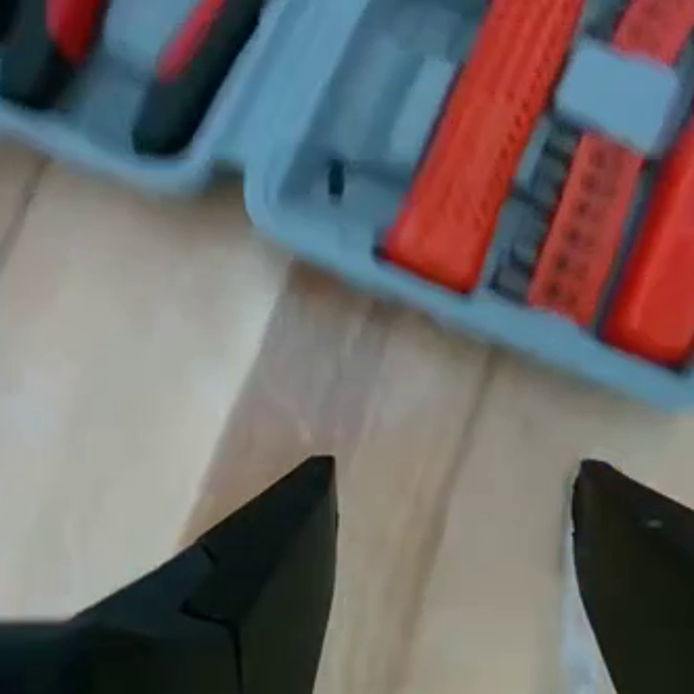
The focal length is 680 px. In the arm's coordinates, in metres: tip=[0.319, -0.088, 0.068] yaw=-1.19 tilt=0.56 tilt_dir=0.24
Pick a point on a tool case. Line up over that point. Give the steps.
Tool case: at (317, 126)
Where the gripper would land: (417, 503)
Error right in the picture ≈ -0.026 m
Error up in the picture ≈ 0.087 m
Picture right, in the arm's axes = (cos(yaw), sin(yaw)) = (cos(-1.19), sin(-1.19)) = (0.372, -0.928)
Picture up, in the arm's axes = (-sin(yaw), cos(yaw)) = (0.928, 0.372)
Move = error right * picture right + error up * picture up = -0.026 * (0.372, -0.928) + 0.087 * (0.928, 0.372) = (0.071, 0.056) m
Target = tip + move = (0.319, -0.088) + (0.071, 0.056) = (0.390, -0.032) m
Distance to move = sqrt(0.071^2 + 0.056^2) = 0.090 m
Already lined up (within 0.02 m)? 0.090 >= 0.02, so no
